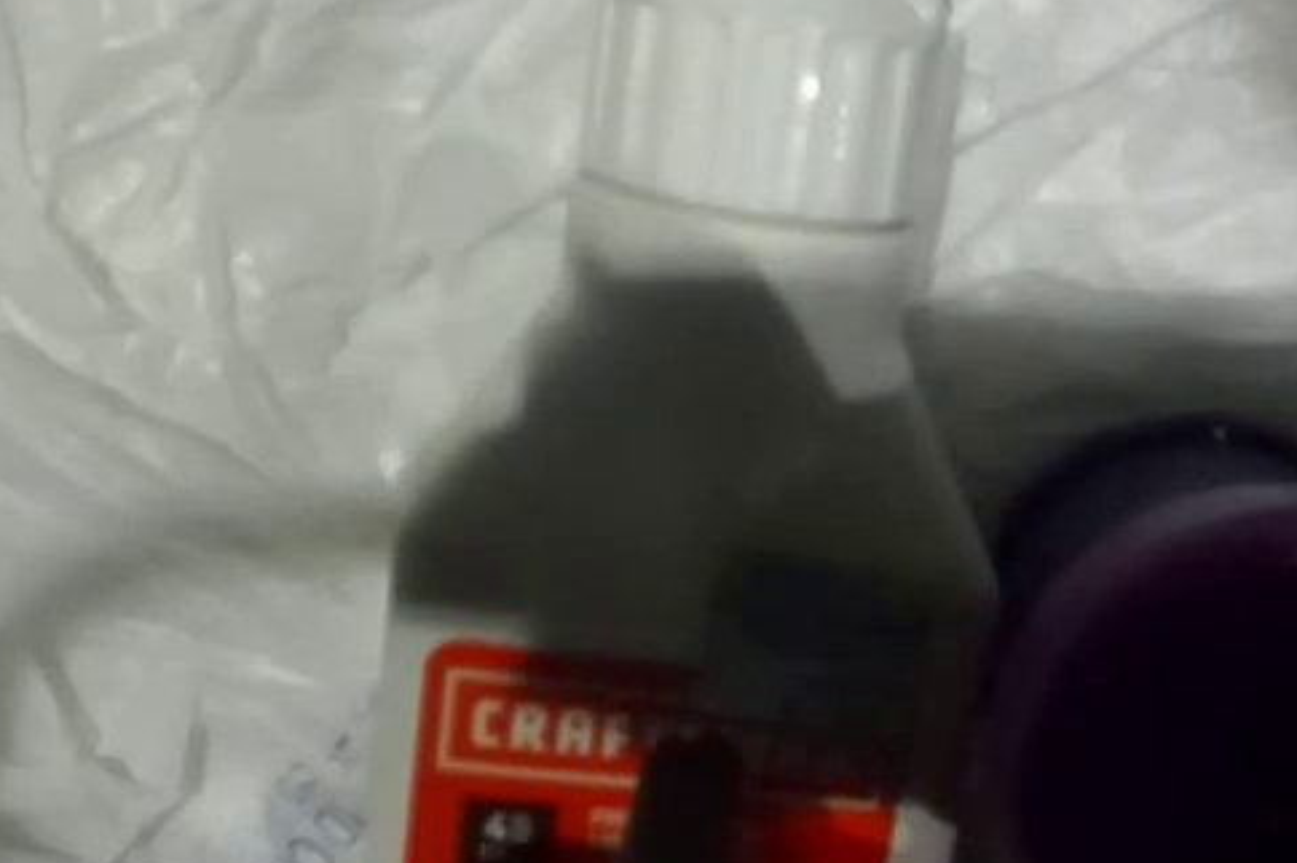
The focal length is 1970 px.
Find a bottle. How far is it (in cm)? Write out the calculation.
Position in the image: (687, 553)
Endpoints: (426, 471), (981, 547)
Span in the image = √((981 - 426)² + (547 - 471)²) = 560 px
True span ≈ 5.8 cm
Depth = focal length · true span / span in the image = 1970 · 5.8 / 560 = 20.4 cm
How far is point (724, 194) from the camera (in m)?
0.195
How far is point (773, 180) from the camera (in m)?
0.195
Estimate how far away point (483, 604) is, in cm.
20.5
